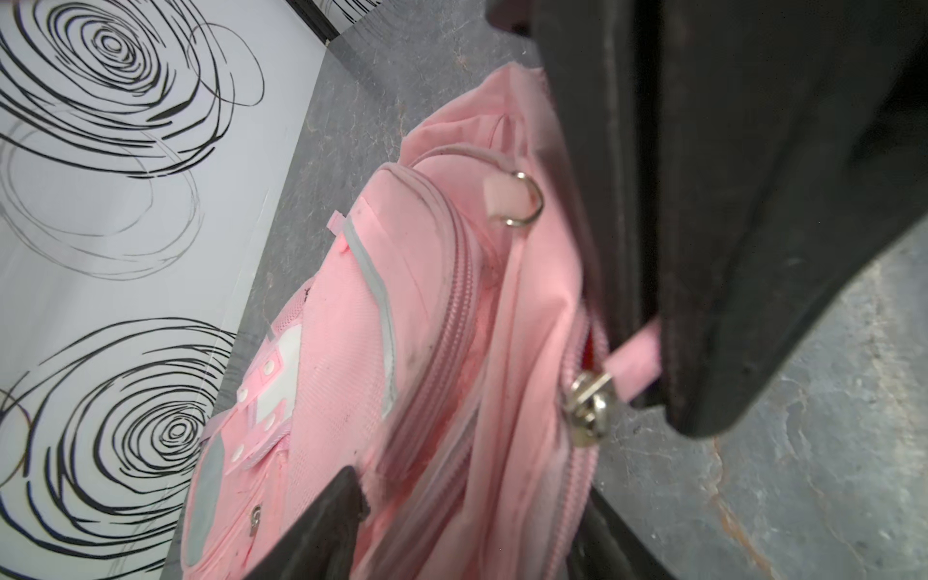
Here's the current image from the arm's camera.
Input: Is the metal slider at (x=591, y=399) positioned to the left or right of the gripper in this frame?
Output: Right
